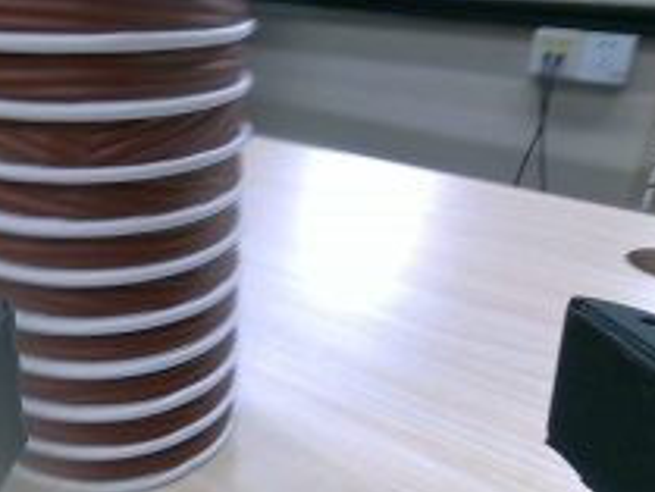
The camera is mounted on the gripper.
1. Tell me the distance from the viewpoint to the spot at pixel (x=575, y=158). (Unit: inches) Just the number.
56.3
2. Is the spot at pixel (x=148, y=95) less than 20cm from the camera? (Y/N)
Y.
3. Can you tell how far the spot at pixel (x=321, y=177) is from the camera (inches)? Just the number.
20.0
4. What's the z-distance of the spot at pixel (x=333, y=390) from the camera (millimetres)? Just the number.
254
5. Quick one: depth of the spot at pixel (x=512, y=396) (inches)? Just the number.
10.3
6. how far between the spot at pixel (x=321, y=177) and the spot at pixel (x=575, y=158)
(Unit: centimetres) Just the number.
104.8
